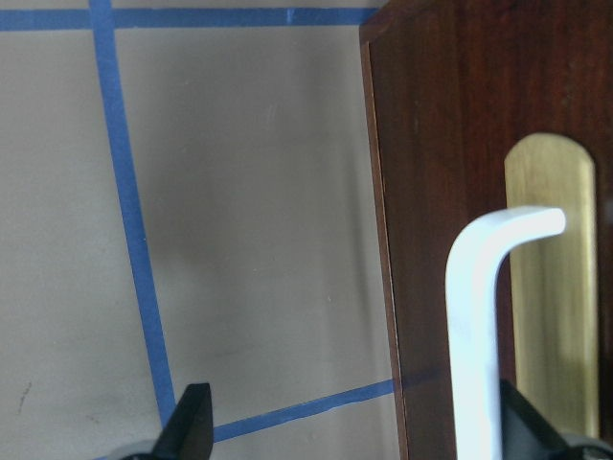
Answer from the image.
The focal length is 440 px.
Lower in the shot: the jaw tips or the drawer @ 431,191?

The jaw tips.

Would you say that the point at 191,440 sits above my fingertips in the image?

No.

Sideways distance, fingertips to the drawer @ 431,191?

Right 1.9 inches.

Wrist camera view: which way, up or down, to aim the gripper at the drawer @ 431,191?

Up.

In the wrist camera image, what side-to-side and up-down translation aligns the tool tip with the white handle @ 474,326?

Right 1.5 inches, up 1.2 inches.

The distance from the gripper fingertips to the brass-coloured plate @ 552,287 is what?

3.1 inches.

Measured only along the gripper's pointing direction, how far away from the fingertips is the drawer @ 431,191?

2.8 inches.

